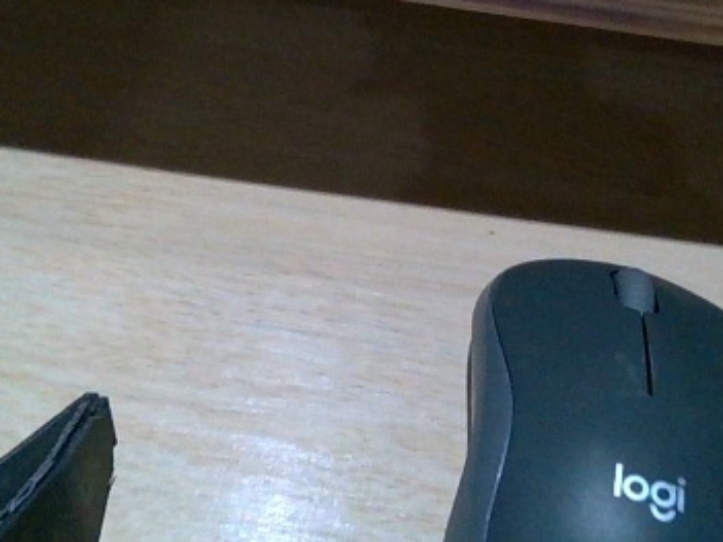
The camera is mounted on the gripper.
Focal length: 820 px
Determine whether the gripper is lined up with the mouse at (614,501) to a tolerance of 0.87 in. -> nope
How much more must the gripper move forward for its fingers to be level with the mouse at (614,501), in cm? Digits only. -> 1.1
